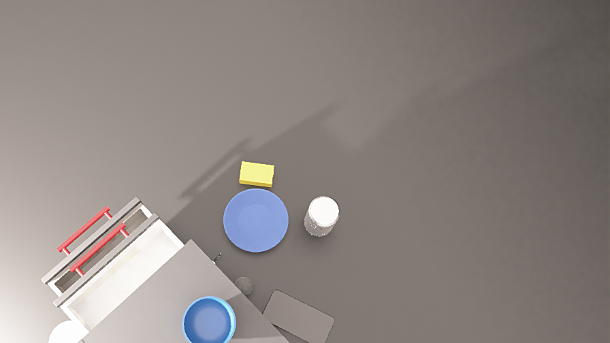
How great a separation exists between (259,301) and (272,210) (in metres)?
0.203

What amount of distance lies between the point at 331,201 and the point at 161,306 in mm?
416

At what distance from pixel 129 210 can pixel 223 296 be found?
0.908 ft

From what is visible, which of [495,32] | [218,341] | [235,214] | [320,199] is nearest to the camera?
[218,341]

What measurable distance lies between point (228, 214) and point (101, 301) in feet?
1.123

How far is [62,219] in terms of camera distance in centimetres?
145.1

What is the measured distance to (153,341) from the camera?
115.3 cm

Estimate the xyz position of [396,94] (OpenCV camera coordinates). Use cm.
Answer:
(22.1, -18.6, 160.3)

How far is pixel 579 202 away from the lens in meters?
1.566

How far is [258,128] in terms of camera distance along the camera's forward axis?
154.8 centimetres

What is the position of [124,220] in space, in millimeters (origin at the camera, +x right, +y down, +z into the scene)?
(-355, 96, 1313)

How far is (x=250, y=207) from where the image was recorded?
1.490 m

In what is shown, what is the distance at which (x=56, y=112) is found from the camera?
1517mm

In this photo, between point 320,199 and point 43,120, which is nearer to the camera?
point 320,199

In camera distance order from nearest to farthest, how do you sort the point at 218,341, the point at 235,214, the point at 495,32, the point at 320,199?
the point at 218,341 → the point at 320,199 → the point at 235,214 → the point at 495,32

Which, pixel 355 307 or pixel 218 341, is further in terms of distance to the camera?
pixel 355 307

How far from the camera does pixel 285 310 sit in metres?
1.430

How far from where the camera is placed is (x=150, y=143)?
1.516 meters

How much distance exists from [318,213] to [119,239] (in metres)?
0.410

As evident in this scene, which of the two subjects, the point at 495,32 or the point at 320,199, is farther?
the point at 495,32

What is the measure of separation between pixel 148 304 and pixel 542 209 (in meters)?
0.927

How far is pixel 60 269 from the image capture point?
1265 millimetres

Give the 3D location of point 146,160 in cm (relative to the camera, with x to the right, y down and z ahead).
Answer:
(-35.8, -2.5, 150.4)
